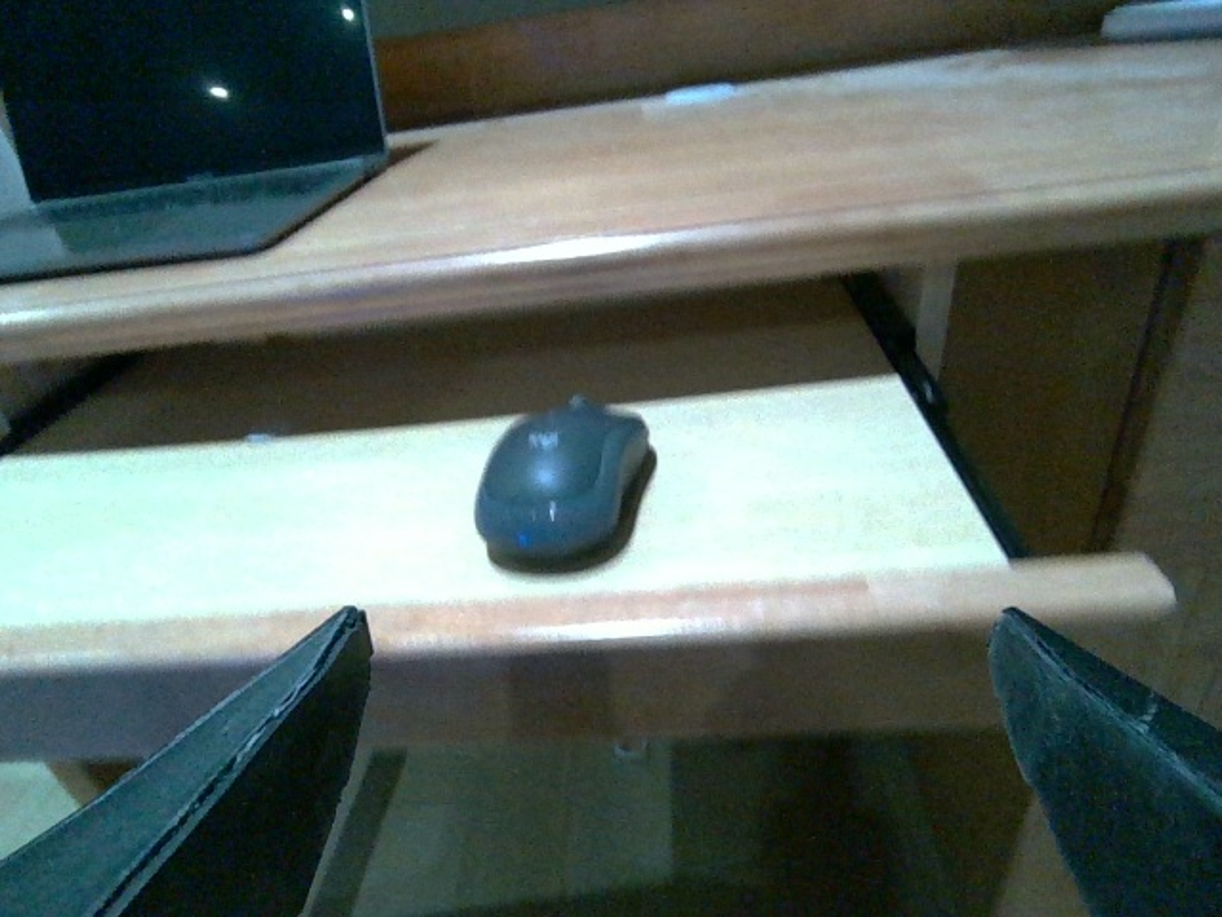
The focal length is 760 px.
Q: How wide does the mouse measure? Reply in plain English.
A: That'd be about 2.1 in.
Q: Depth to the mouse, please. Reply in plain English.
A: It's 10.4 in away.
